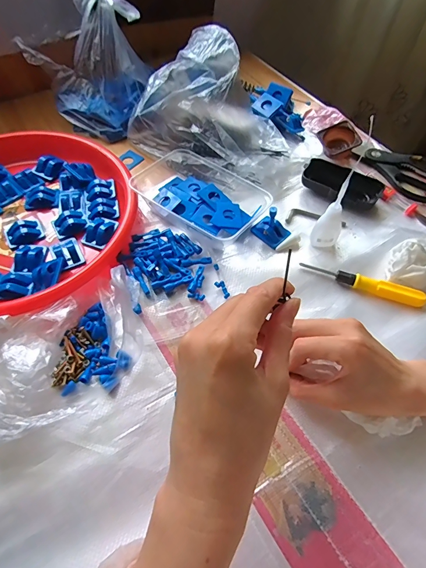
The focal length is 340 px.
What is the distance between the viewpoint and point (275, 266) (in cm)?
42.2

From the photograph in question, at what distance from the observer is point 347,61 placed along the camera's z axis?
1.065 metres

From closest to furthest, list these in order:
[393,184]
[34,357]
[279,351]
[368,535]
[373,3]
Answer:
1. [279,351]
2. [368,535]
3. [34,357]
4. [393,184]
5. [373,3]

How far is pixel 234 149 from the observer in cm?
47.3

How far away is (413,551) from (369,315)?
21.5 cm

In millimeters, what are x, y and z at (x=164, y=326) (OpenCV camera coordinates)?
(-54, 48, 379)

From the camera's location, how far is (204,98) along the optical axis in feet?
1.494

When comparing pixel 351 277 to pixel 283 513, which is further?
pixel 351 277

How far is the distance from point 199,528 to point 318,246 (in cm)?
35.1

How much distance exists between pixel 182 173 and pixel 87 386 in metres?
0.328

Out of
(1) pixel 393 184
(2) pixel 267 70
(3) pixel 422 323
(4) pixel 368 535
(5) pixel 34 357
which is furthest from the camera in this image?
(2) pixel 267 70

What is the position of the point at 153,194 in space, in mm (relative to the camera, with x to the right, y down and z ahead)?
(-85, -129, 492)

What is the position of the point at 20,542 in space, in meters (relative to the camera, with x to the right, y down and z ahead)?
(-0.153, 0.205, 0.271)

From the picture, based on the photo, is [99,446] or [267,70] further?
[267,70]

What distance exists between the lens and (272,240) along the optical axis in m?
0.443

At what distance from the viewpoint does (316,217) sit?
470mm

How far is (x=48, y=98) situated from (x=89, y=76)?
0.510 ft

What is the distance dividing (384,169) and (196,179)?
28.9 centimetres

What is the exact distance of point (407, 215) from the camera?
0.476m

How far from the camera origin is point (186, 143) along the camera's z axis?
0.494 metres

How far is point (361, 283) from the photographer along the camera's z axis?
40.4 centimetres

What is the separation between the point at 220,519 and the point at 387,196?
467 millimetres

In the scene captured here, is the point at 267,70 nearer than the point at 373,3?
Yes
